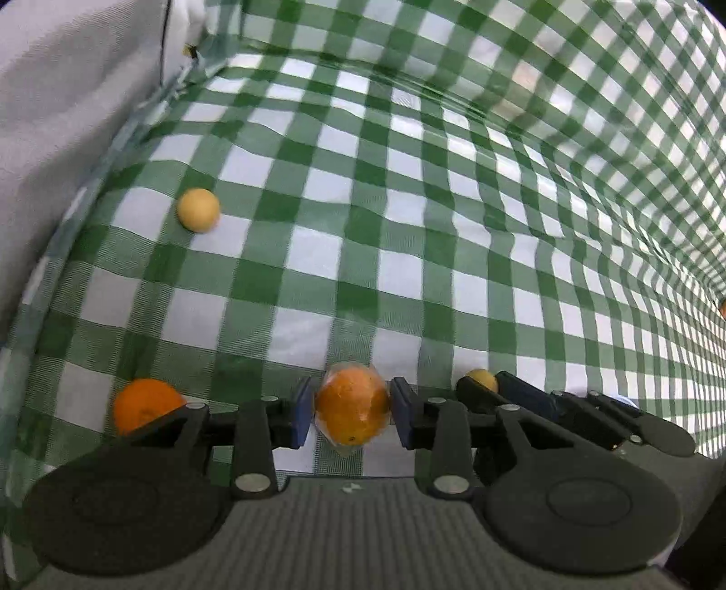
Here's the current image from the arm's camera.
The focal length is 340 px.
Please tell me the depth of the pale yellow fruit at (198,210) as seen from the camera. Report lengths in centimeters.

18.1 centimeters

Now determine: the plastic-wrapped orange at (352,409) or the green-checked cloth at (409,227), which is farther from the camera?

The green-checked cloth

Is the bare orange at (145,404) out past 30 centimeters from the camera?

No

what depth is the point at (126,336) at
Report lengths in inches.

6.1 inches

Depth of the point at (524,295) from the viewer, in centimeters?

26.7 centimeters

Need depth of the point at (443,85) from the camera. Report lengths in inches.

12.7 inches

